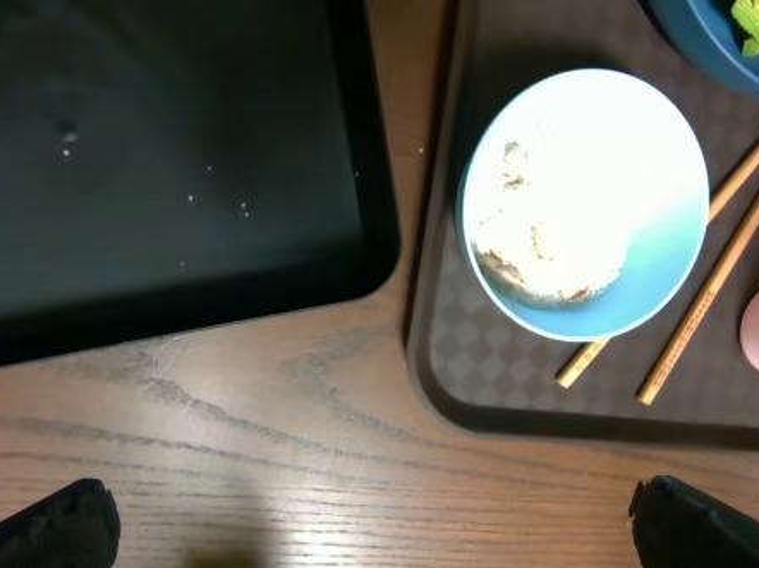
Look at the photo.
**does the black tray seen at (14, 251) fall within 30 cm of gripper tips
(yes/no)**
yes

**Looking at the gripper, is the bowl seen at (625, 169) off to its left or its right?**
right

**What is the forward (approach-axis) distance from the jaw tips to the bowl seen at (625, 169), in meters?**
0.208 m

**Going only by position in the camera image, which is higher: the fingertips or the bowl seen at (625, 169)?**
the bowl seen at (625, 169)

